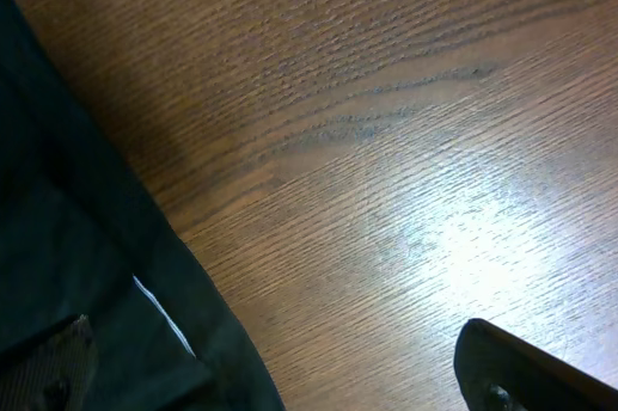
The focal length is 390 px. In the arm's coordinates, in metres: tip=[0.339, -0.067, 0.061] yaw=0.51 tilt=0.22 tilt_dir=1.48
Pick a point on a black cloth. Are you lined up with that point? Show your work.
Black cloth: at (32, 226)
Going straight down, the gripper lands at: (254, 235)
Gap right in the image ~ -0.089 m
Gap up in the image ~ 0.006 m
Image right, in the arm's axes = (cos(yaw), sin(yaw)) = (cos(0.51), sin(0.51)) = (0.873, 0.488)
Image up, in the arm's axes = (-sin(yaw), cos(yaw)) = (-0.488, 0.873)
Move = gap right * image right + gap up * image up = -0.089 * (0.873, 0.488) + 0.006 * (-0.488, 0.873) = (-0.081, -0.038) m
Goal = tip + move = (0.339, -0.067) + (-0.081, -0.038) = (0.258, -0.105) m
Length of the move = sqrt((-0.081)**2 + (-0.038)**2) = 0.089 m
Lined up (within 0.02 m)? 0.089 >= 0.02, so no
